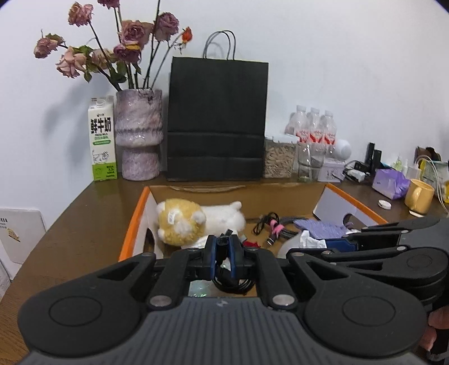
Planning a pinch grasp: is the black paper bag narrower than the 10 centimeters finger gap?
no

Distance, the black paper bag at 217,118 to the small white lid at 384,204? In centimetres, please.
Straight line: 51.1 centimeters.

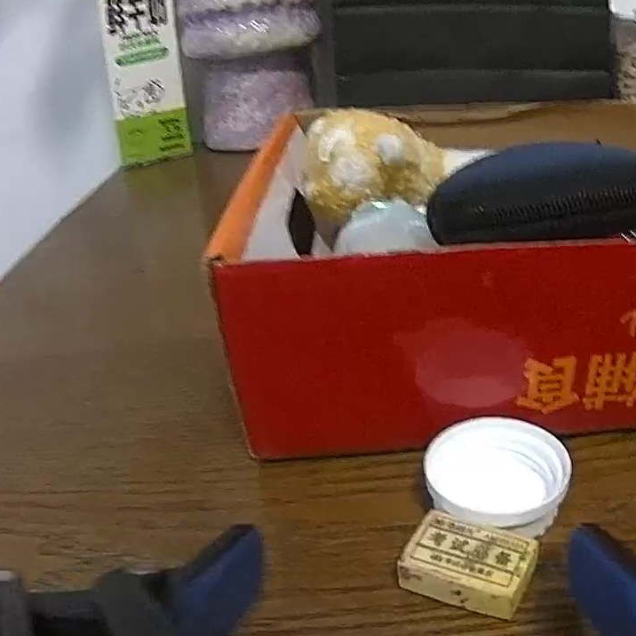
Distance, the red cardboard box at 600,346 to the milk carton at 142,53? In centimetres, please.
Straight line: 55.8 centimeters.

